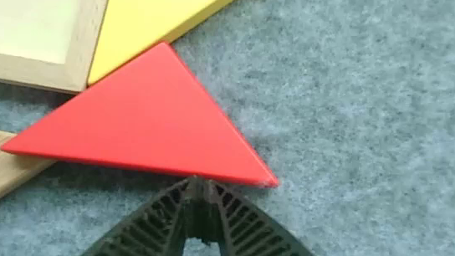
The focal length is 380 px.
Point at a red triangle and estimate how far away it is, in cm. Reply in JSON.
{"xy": [148, 118], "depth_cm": 12.8}
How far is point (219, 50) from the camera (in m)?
0.15
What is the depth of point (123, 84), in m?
0.13
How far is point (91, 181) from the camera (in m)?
0.14
